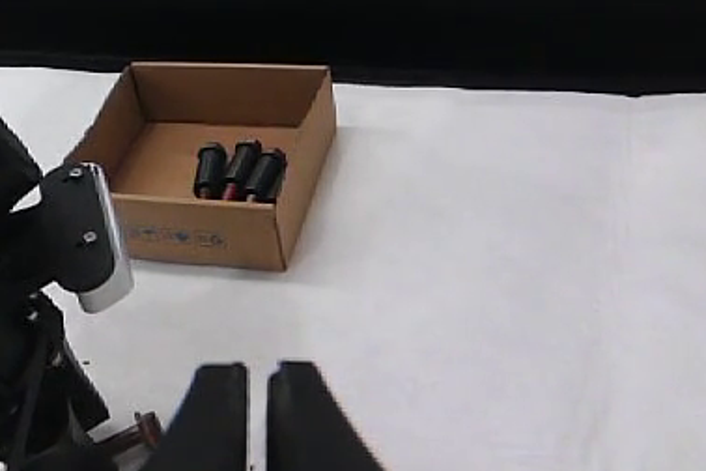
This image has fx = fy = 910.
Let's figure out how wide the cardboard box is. 0.152 metres
